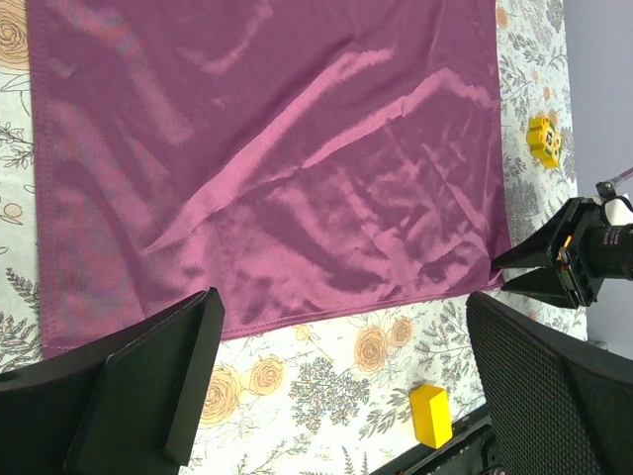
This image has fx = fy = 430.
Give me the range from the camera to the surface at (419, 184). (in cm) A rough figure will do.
The picture puts the surface at (419, 184) at a depth of 42 cm.
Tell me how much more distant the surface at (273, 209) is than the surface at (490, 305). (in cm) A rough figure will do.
From the viewpoint, the surface at (273, 209) is farther than the surface at (490, 305) by approximately 20 cm.
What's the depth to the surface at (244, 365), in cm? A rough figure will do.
The depth of the surface at (244, 365) is 30 cm.
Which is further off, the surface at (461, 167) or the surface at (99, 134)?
Comparing how far the surface at (461, 167) and the surface at (99, 134) are from the camera, the farther is the surface at (461, 167).
